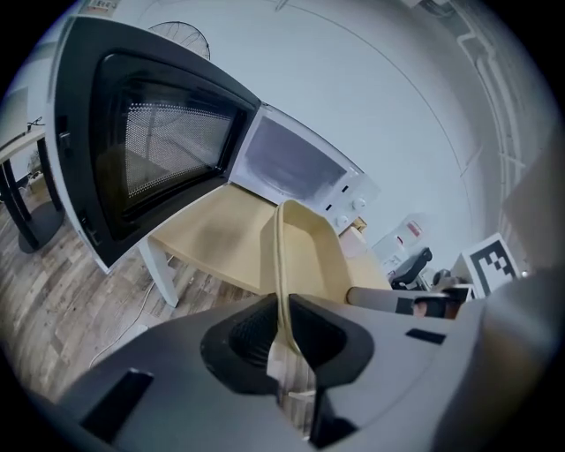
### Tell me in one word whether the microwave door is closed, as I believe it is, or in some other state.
Open

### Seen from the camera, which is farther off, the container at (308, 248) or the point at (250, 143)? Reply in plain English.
Of the container at (308, 248) and the point at (250, 143), the one sitting further away is the point at (250, 143).

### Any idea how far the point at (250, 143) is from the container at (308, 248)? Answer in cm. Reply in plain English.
The distance from the point at (250, 143) to the container at (308, 248) is 33.8 centimeters.

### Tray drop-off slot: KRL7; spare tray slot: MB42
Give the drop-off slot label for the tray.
Slot KRL7

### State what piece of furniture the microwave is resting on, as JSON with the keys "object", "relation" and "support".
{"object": "microwave", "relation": "on", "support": "table"}

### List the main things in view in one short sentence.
A microwave, a wooden-topped table, a beige tray held in a gripper, a black-and-white marker and a wood-look floor are in view.

